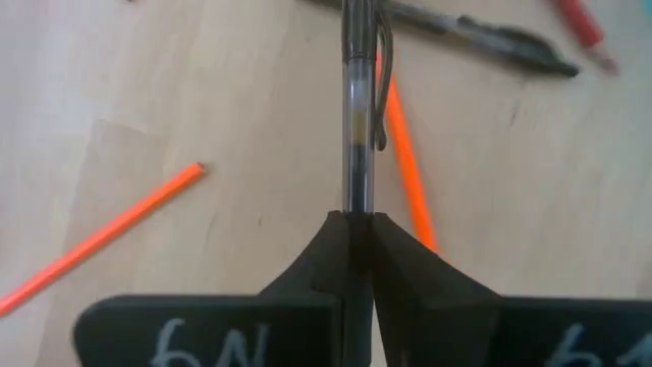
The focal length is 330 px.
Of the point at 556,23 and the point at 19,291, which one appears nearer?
the point at 556,23

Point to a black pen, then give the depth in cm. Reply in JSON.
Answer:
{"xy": [359, 122], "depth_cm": 9.3}

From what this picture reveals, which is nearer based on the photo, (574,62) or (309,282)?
(309,282)

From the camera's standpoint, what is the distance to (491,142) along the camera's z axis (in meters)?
0.151

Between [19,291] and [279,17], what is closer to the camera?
[279,17]

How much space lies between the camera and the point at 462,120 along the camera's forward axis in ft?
0.500

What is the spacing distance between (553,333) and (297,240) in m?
0.137

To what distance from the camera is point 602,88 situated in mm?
143

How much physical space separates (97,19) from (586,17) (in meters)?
0.241

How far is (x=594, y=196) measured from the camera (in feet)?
0.475

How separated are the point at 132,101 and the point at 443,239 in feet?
0.576

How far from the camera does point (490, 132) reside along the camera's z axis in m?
0.151

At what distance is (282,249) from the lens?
0.167 meters

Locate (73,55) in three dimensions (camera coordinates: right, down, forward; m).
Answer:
(-0.140, -0.070, 0.182)

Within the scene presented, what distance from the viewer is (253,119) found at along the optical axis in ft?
0.549

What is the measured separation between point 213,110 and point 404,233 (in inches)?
4.83

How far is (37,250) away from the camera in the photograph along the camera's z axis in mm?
189

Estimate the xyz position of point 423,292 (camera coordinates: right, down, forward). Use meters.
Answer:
(0.019, 0.021, 0.063)
